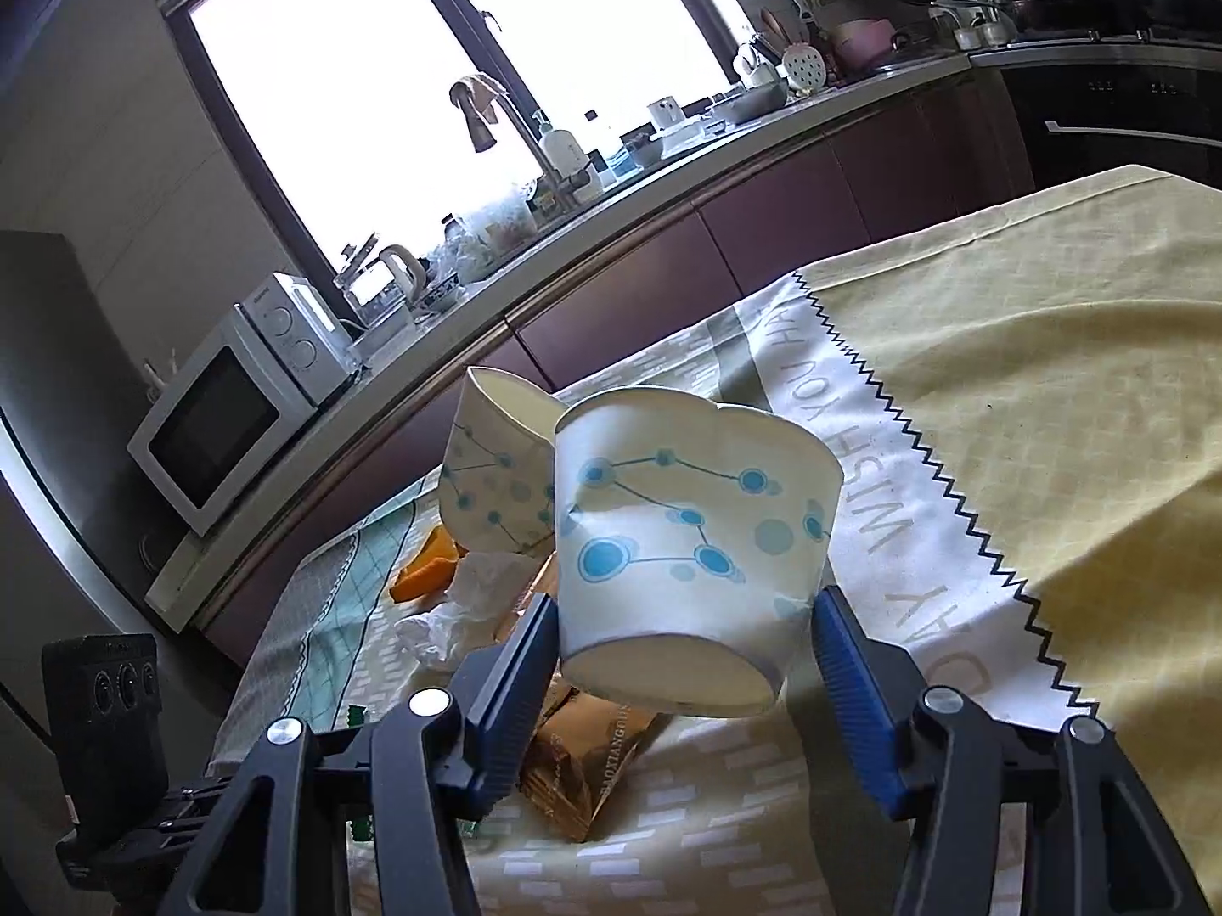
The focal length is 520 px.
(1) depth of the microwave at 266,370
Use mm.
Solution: 645 millimetres
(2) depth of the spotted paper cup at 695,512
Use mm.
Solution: 121 millimetres
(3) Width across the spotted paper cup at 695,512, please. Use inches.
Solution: 2.6 inches
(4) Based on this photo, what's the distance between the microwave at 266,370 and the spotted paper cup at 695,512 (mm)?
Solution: 882 millimetres
